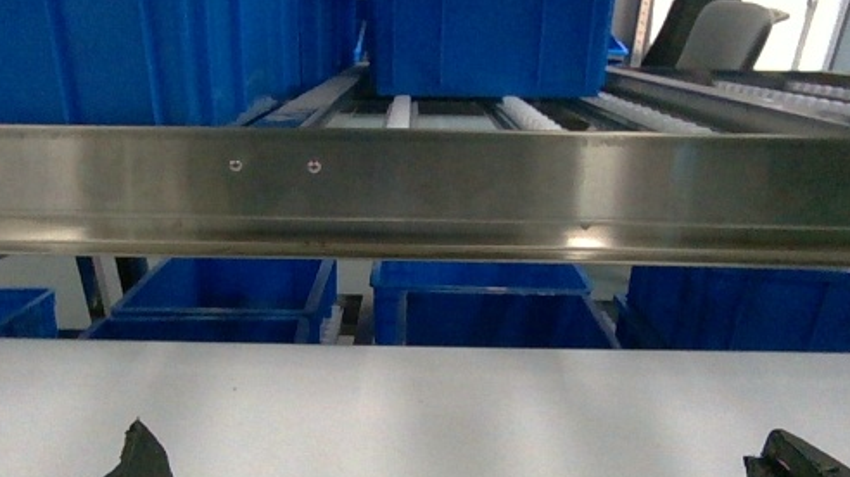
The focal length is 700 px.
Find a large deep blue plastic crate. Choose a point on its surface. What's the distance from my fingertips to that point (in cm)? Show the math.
Where the fingertips would meet: at (463, 469), depth ≈ 10.0 cm
Large deep blue plastic crate: at (557, 4), depth ≈ 91.3 cm
Forward = object depth − fingertip depth = 91.3 − 10.0 = 81.3 cm
Right of the fingertips ≈ 19.3 cm
Down from the fingertips ≈ -42.6 cm
Straight-line distance = √(forward² + right² + down²) = √(81.3² + 19.3² + (-42.6)²) = 93.8 cm
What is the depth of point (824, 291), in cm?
84.5
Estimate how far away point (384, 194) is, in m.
0.53
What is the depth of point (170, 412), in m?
0.52
